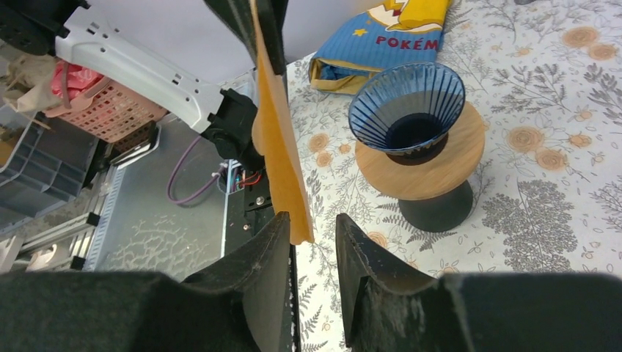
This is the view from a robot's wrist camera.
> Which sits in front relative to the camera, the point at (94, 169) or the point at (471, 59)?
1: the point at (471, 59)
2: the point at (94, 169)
1
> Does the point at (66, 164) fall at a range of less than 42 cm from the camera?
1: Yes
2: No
2
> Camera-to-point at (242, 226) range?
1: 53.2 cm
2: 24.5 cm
1
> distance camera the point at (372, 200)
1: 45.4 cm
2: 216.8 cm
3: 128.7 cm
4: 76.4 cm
1
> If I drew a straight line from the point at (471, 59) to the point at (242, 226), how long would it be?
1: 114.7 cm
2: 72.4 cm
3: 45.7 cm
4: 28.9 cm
3
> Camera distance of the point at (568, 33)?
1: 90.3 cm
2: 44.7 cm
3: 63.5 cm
2
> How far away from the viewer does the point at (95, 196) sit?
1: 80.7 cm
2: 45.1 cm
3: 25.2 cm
1
